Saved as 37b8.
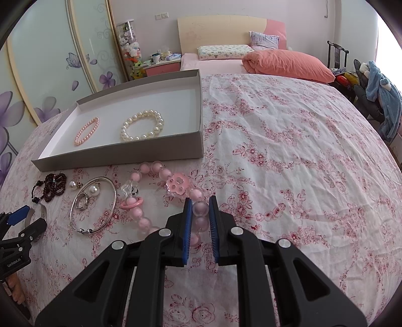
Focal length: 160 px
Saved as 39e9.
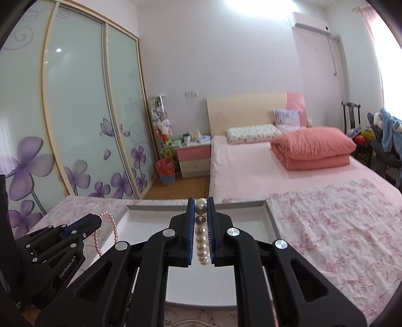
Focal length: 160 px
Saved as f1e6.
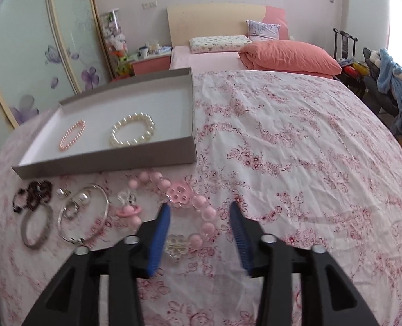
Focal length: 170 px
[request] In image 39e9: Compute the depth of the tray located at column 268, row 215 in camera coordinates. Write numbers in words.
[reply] two hundred sixty millimetres
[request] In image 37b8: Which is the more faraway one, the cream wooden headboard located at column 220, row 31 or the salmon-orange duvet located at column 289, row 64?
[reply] the cream wooden headboard
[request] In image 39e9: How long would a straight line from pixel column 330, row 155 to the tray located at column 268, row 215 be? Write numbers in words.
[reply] one thousand fifty millimetres
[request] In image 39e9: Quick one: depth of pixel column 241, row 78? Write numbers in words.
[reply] one thousand eight hundred fifty-eight millimetres
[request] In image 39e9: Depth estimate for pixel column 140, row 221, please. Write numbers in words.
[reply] three hundred twenty-five millimetres
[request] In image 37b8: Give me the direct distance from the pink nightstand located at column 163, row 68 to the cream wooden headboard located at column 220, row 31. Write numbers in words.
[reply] eight hundred eighty-four millimetres
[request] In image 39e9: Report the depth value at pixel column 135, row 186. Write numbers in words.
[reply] one thousand six hundred thirty-five millimetres
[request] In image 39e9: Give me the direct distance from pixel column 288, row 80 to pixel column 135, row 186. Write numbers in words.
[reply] two thousand five hundred seven millimetres
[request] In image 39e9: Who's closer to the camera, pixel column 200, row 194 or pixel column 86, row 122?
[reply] pixel column 86, row 122
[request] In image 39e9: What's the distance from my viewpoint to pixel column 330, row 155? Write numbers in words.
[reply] eight hundred fifty-eight millimetres
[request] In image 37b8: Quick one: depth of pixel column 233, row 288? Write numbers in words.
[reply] eighty-one millimetres
